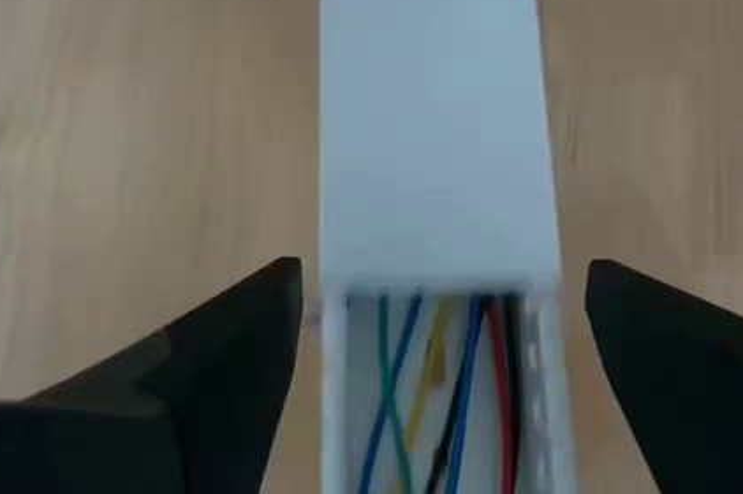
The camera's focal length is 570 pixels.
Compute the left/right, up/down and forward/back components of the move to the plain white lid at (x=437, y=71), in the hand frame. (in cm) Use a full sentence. The gripper-frame move from the fingertips to the plain white lid at (x=437, y=71) is 0.2 centimetres left, 3.6 centimetres up and 2.7 centimetres forward.
